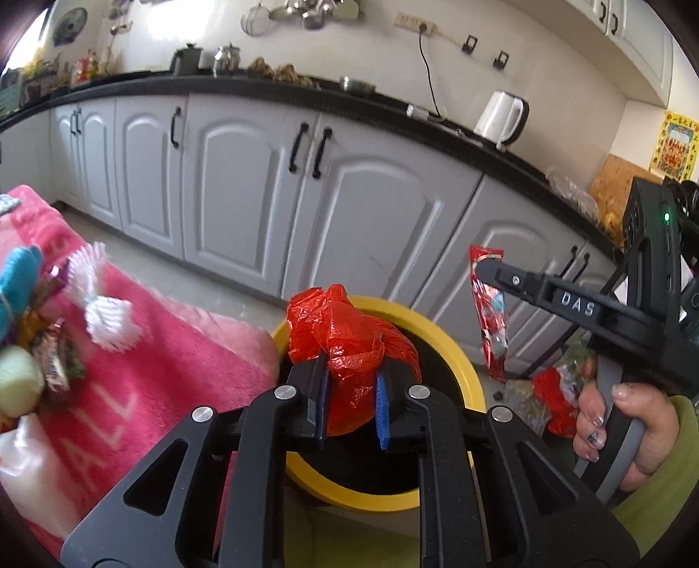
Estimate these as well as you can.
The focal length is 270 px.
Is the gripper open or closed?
It is closed around an object, with its jaws held apart by it.
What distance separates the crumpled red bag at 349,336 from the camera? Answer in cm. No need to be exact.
10 cm
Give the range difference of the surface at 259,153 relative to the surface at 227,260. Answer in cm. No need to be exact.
-23 cm
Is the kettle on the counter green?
No, it's white and black.
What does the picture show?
In a kitchen with pale cabinets and a dark countertop, a gripper holds a crumpled red plastic bag over a round, yellow-rimmed container, beside a pink cloth with assorted items on it.
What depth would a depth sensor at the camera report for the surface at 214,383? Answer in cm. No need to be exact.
16 cm
